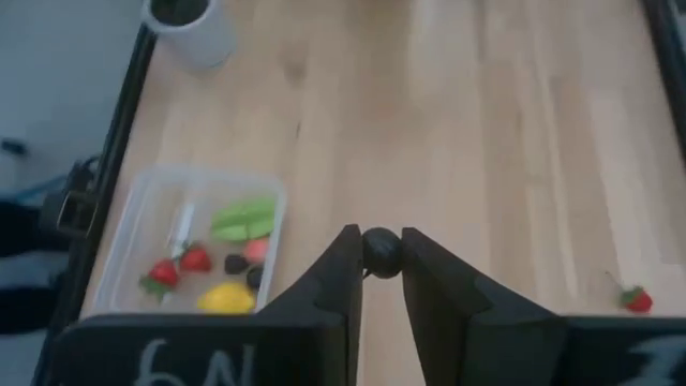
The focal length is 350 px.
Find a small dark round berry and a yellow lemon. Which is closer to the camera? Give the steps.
Small dark round berry: at (381, 249), depth ≈ 10.0 cm
Yellow lemon: at (223, 297), depth ≈ 35.9 cm
Depths: 10.0 < 35.9
Answer: small dark round berry
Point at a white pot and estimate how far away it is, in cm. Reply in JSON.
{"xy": [192, 26], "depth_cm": 42.9}
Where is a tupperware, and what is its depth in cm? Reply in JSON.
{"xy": [157, 220], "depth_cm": 42.8}
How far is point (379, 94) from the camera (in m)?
0.479
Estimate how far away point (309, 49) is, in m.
0.509
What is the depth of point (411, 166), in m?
0.441
